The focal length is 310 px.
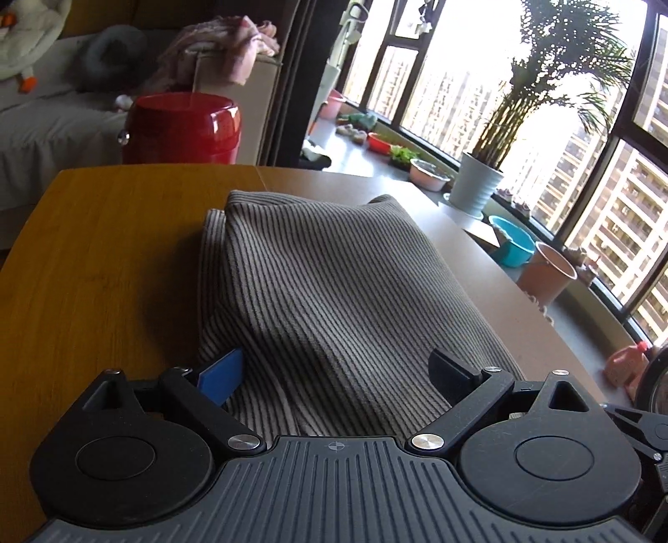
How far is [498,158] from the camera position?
5.732 feet

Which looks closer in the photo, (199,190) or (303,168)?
(199,190)

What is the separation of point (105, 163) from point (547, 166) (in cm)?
237.8

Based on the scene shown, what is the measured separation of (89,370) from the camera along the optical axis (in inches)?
5.17

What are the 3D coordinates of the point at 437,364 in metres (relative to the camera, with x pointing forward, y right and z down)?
(0.130, 0.046, 0.038)

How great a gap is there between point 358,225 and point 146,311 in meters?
0.16

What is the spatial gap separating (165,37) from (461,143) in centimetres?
234.0

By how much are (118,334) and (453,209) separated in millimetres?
1550

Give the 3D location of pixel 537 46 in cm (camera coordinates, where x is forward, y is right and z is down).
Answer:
(128.0, 132.1, -150.4)

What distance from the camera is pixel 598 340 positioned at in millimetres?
1400

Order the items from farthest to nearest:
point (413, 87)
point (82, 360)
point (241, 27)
point (413, 87), point (241, 27), point (82, 360)

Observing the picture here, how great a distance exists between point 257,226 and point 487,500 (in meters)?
0.19

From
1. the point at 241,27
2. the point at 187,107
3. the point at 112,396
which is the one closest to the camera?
the point at 112,396

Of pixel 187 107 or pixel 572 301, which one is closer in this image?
pixel 187 107

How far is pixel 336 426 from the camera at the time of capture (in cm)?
12.6

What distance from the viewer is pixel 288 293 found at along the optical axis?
0.17 m

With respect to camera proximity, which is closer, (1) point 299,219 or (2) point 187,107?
(1) point 299,219

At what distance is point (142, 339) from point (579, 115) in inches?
91.52

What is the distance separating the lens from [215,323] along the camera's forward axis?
0.16 metres

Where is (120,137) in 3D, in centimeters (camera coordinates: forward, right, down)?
(42.8, -39.0, -25.4)

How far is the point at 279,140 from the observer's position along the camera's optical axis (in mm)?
1135

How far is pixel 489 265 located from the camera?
14.59 inches

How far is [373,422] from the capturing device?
128 millimetres
